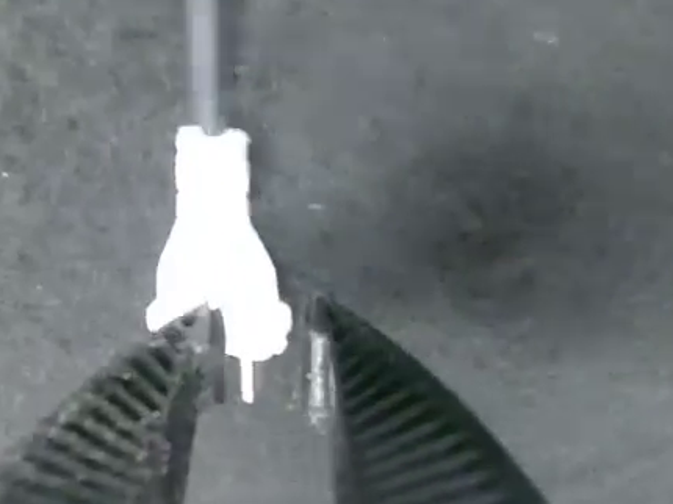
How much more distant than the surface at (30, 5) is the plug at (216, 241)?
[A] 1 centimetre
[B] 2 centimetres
[B]
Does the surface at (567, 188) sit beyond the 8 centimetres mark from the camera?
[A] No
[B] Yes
[B]
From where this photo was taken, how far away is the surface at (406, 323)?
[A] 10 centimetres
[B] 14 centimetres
[B]
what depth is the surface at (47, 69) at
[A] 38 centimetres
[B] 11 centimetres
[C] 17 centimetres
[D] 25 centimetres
[B]
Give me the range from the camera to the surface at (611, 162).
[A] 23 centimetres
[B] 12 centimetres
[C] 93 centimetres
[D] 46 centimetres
[B]
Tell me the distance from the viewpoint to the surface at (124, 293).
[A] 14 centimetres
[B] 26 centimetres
[A]
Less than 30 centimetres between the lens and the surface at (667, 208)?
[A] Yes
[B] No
[A]
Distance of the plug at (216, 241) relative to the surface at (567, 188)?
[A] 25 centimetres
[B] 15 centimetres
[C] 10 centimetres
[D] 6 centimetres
[D]
